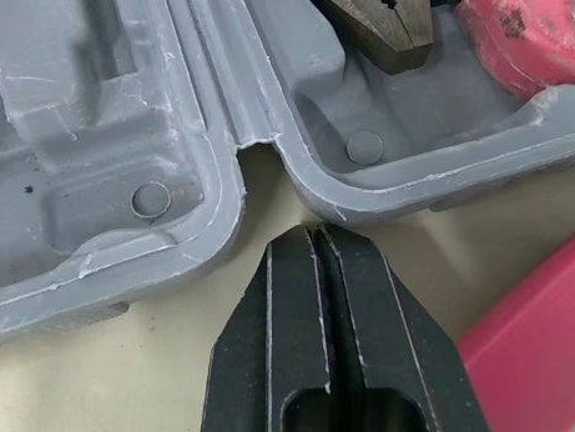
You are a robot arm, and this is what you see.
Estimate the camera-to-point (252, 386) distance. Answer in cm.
5.9 cm
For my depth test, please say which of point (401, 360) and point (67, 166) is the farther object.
Point (67, 166)
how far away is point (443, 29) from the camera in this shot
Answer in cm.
11.7 cm
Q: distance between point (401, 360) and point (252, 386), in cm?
1.9 cm
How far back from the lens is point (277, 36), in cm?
10.6 cm
